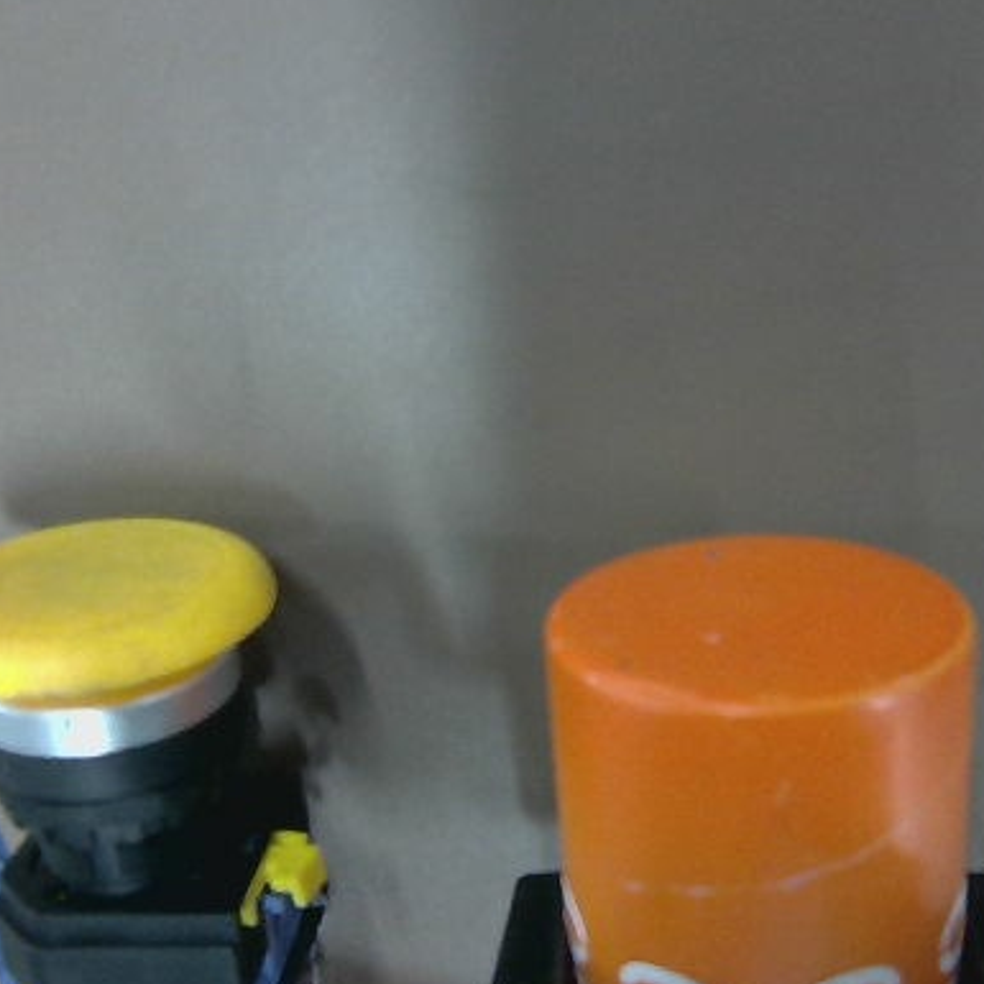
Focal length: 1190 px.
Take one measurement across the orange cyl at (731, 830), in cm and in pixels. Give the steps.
Real span: about 4.3 cm
Edge pixels: (561, 830), (969, 830)
Apparent span = 969 - 561 = 408 px
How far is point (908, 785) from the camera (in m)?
0.115
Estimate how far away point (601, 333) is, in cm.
14.9
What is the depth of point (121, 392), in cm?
15.0
